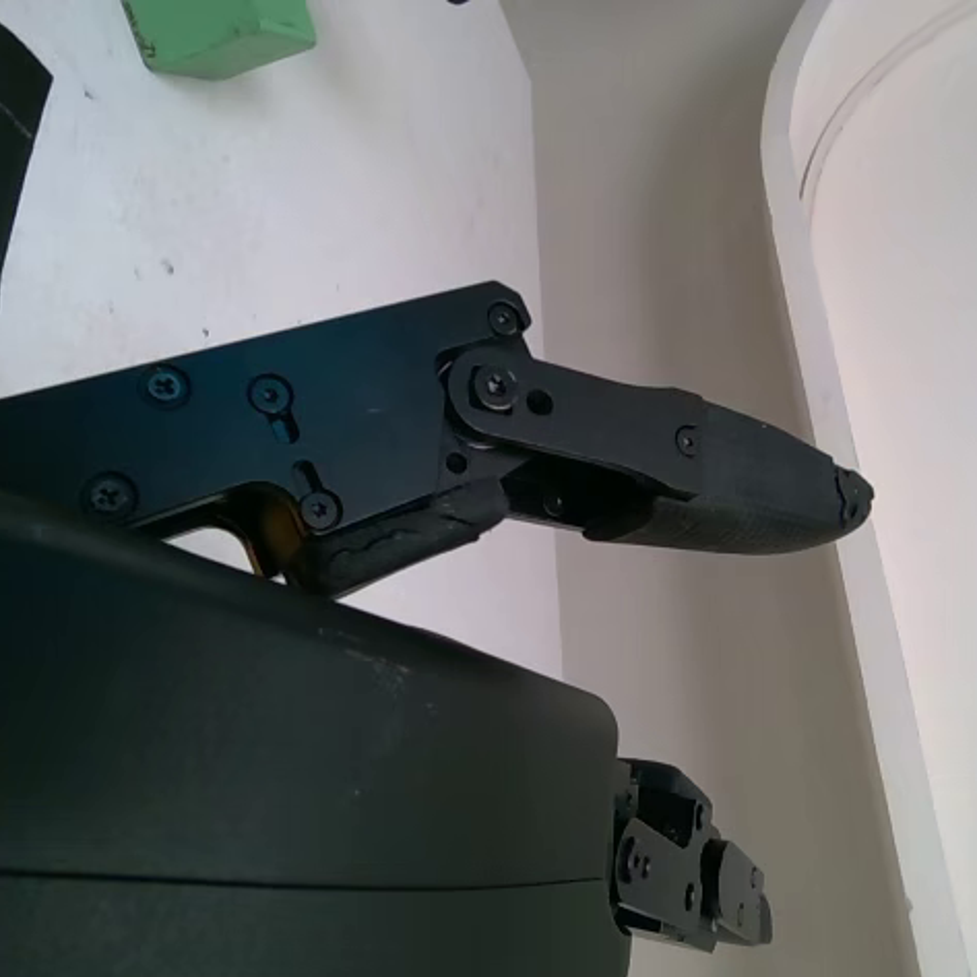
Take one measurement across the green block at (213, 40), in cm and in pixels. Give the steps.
Real size: about 6.2 cm
Opposite edges: (137, 40), (314, 40)
Size in pixels = 314 - 137 = 177 px
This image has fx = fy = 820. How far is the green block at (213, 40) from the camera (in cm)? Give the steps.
Depth = focal length * real size / size in pixels = 820 * 6.2 / 177 = 28.7 cm
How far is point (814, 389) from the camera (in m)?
0.82
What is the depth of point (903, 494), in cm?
80.4
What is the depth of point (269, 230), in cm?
35.0
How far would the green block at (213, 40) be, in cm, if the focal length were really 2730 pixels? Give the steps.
Depth = focal length * real size / size in pixels = 2730 * 6.2 / 177 = 95.6 cm
